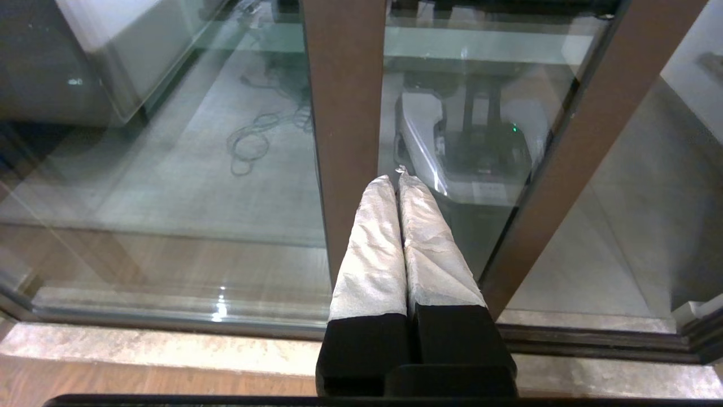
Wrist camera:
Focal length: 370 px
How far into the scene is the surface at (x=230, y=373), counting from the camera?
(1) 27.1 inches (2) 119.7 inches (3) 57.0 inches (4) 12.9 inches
1
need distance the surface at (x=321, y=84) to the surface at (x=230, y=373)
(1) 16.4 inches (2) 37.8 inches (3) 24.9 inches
3
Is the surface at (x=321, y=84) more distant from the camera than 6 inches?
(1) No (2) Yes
2
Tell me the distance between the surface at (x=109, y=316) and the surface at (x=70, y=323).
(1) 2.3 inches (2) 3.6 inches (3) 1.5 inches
2
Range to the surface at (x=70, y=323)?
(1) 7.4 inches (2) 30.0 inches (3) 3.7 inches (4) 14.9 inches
2
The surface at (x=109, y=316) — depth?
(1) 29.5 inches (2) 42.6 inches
1
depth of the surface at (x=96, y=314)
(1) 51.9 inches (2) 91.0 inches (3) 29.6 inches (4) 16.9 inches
3
